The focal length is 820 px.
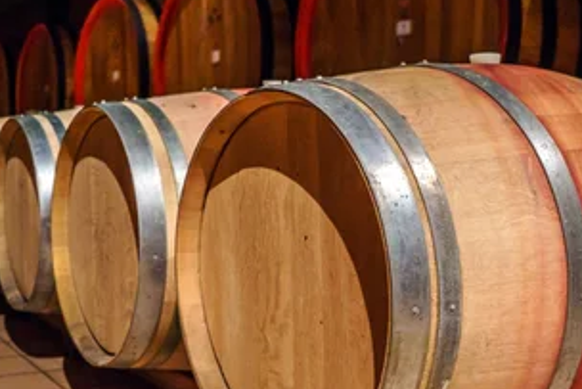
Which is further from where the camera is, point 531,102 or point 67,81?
point 67,81

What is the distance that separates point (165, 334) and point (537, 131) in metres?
1.20

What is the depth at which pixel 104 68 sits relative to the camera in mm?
5568

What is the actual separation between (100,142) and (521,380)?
65.6 inches

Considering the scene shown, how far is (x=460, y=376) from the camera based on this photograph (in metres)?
1.42

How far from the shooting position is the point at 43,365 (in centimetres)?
308

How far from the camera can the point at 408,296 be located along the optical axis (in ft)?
4.46

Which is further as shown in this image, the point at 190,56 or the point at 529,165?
the point at 190,56

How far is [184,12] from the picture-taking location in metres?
4.60

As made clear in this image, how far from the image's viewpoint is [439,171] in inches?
58.0

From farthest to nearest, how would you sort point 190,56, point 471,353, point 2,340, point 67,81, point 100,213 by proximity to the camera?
point 67,81 → point 190,56 → point 2,340 → point 100,213 → point 471,353

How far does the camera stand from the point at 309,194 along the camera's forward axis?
5.60 feet

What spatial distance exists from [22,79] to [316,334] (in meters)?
6.07

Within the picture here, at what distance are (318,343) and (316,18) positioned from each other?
223 cm

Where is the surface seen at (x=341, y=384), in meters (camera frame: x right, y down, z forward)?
(0.10, 0.39, 1.63)

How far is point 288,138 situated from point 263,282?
1.08ft

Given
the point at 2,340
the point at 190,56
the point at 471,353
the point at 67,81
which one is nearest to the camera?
the point at 471,353

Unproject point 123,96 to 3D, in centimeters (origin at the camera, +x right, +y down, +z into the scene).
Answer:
(-109, -63, 538)

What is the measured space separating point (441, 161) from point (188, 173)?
28.3 inches

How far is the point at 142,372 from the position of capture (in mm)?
2632

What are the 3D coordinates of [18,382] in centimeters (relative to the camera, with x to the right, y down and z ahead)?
(-97, 67, 285)

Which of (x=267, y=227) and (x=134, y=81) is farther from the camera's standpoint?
(x=134, y=81)

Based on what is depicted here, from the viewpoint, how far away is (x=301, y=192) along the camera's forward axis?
5.67 feet
